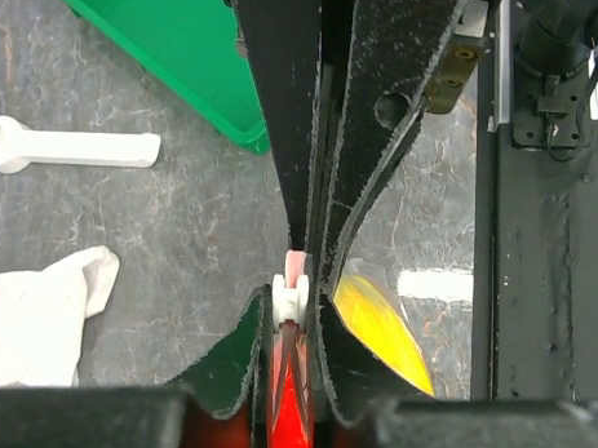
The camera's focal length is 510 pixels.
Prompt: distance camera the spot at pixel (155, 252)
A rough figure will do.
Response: Estimated at 20 in.

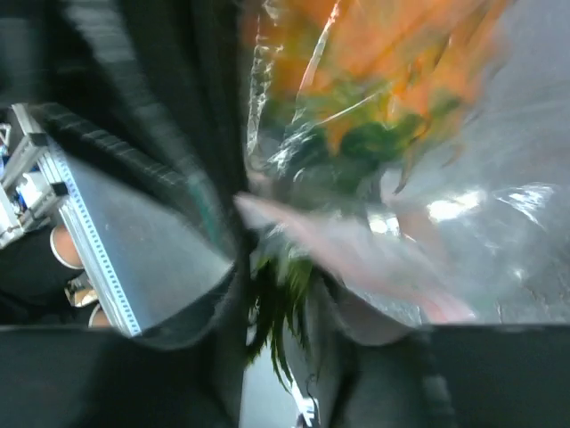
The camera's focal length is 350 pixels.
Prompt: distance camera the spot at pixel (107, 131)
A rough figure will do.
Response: Estimated at 4 in.

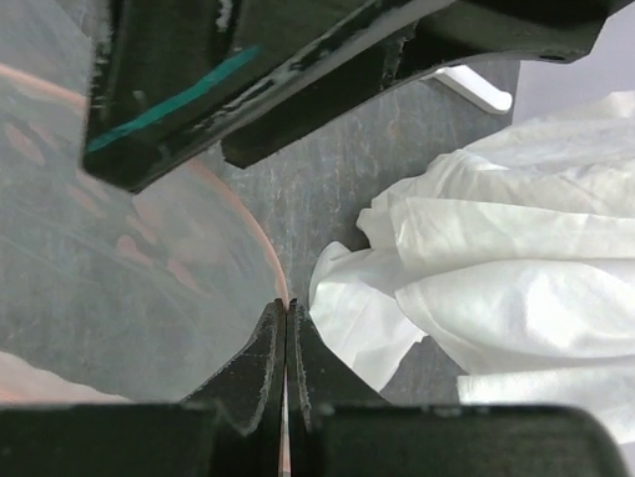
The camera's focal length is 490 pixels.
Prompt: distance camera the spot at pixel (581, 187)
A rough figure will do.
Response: Estimated at 12 in.

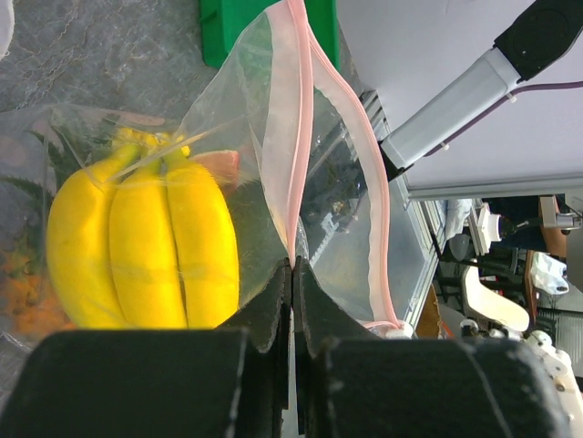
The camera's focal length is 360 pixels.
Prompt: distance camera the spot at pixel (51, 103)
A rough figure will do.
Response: Estimated at 13 in.

